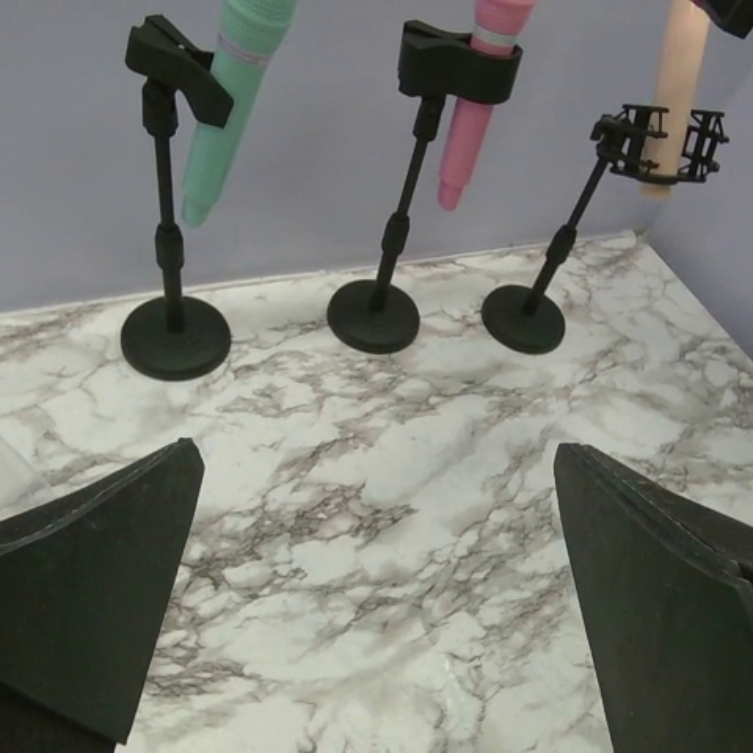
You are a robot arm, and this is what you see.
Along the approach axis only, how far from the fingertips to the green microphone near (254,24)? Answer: around 332 millimeters
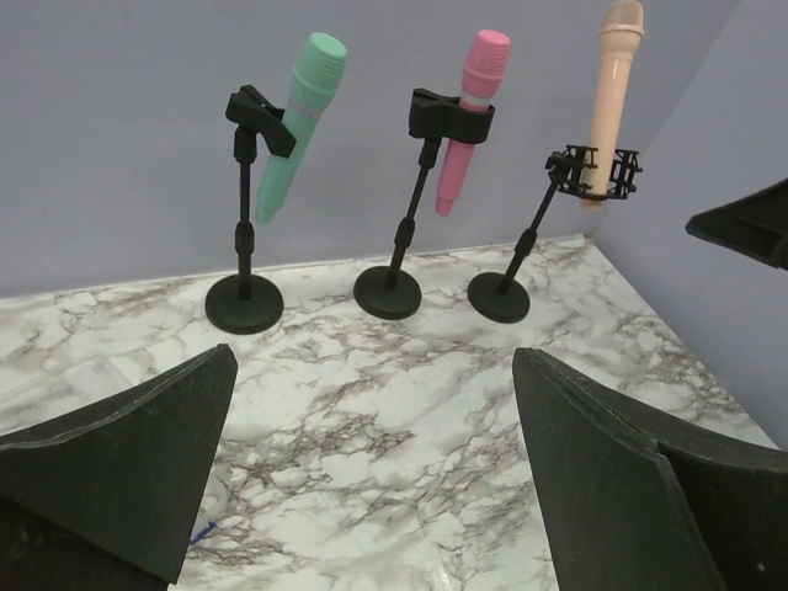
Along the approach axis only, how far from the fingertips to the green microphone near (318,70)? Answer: around 358 millimeters
